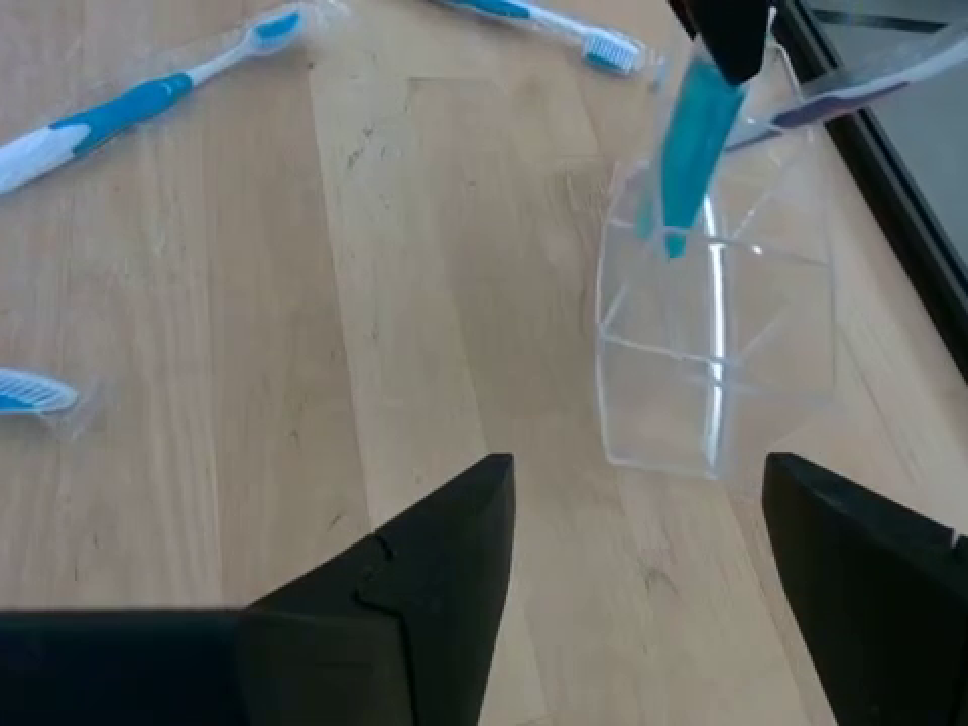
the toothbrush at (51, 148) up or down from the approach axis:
up
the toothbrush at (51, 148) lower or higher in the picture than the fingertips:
higher
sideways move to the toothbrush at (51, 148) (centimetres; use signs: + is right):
-21.7
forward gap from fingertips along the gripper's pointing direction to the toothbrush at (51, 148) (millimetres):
170
